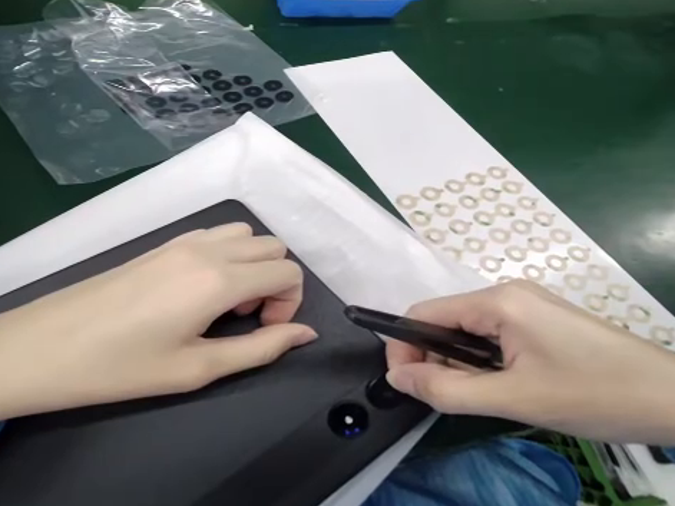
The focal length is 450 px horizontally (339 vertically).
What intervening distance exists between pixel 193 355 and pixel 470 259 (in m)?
0.171

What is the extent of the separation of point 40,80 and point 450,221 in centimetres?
30.5

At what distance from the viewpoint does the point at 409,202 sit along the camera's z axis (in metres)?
0.278

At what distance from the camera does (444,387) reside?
0.561 feet

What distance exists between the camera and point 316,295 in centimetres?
21.4

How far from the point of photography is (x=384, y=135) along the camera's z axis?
298 millimetres

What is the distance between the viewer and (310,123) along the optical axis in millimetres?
295

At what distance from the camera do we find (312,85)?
30.9 cm

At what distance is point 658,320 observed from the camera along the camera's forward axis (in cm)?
27.3

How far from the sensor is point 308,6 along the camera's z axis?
350mm

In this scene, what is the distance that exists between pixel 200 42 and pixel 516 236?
11.82 inches

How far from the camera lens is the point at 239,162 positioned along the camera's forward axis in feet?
0.771

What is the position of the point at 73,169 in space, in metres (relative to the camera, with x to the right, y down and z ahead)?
(-0.156, -0.065, 0.246)

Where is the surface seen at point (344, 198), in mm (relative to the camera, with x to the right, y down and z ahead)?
(3, -39, 232)

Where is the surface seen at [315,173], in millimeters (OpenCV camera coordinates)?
(-12, -58, 235)
